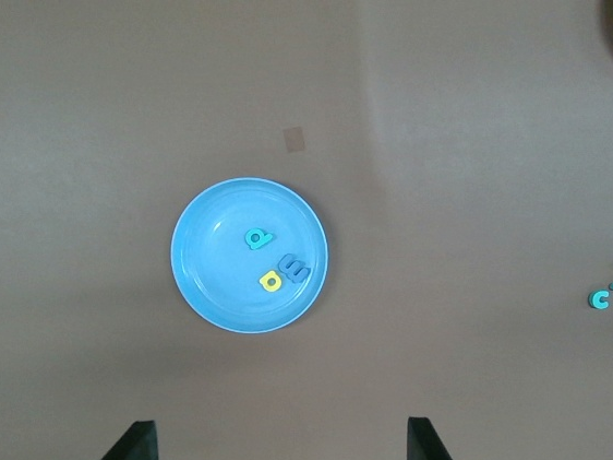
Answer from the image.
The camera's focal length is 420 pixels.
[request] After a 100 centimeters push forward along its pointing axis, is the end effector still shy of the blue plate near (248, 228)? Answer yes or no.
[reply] No
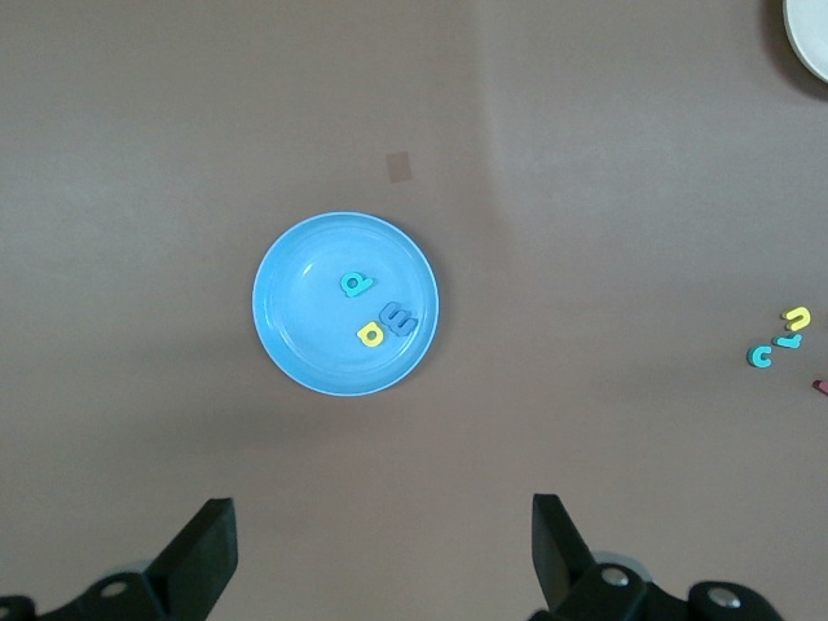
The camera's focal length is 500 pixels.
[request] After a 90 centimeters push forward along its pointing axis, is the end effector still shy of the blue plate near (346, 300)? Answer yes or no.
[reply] No
